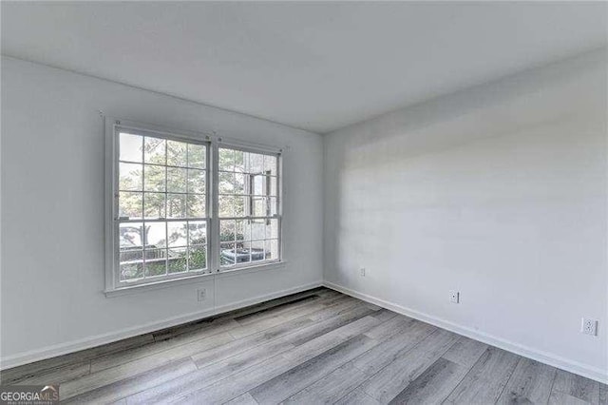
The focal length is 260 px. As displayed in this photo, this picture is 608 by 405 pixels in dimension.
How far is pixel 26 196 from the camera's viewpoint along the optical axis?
83.5 inches

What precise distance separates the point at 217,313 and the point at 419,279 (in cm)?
240

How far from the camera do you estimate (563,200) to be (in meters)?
2.11

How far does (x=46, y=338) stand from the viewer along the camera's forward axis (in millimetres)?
2193

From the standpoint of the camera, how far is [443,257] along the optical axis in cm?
283

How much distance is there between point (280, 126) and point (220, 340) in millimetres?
2753

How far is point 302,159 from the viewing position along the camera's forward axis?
4.04 metres

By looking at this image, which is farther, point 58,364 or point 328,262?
point 328,262

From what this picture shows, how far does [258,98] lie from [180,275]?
2.12 m

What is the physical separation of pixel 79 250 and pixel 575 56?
4.45m

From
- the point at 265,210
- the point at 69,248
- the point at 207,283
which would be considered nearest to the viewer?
the point at 69,248

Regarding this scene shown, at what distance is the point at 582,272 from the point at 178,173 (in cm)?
374

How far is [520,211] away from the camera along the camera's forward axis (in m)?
2.32

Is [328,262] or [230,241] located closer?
[230,241]

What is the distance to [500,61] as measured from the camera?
7.12 feet

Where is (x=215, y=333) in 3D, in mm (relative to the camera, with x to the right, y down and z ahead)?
(-900, 1324, 2662)

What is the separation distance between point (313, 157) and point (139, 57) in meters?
2.61

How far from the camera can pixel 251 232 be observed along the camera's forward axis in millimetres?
3506

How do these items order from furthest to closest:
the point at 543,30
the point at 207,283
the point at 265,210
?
the point at 265,210 > the point at 207,283 > the point at 543,30

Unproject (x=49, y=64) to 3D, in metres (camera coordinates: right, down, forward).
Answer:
(-2.11, -1.15, 2.18)

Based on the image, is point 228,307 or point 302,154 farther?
point 302,154

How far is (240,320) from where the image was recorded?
2949mm

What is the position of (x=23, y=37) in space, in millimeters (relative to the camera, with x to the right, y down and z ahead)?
(-1975, -1160, 1848)
